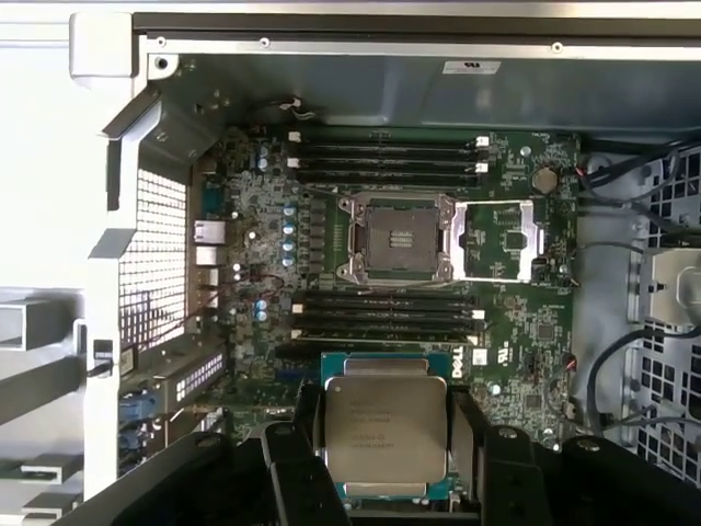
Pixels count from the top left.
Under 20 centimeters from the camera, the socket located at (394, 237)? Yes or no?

No.

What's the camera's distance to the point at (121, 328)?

21.7 centimeters.

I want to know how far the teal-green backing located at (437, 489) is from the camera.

15.9 centimeters.

